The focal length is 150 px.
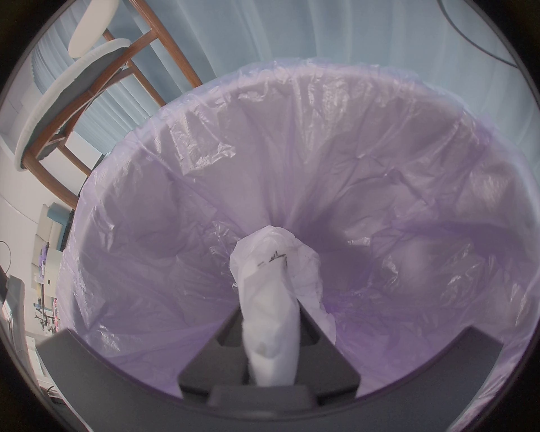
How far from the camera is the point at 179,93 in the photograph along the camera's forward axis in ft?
1.474
